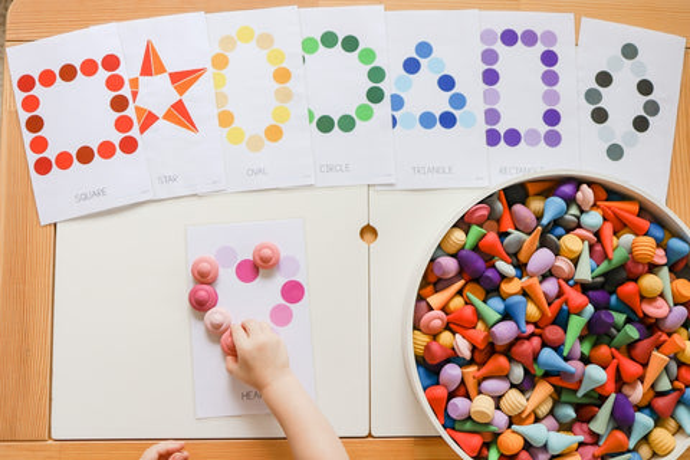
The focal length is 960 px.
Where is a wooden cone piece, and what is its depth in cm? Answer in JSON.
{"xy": [444, 295], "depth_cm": 88.2}
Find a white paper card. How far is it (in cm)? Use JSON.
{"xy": [78, 124], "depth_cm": 92.5}
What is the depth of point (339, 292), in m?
0.92
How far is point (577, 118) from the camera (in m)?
0.95
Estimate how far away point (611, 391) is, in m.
0.88
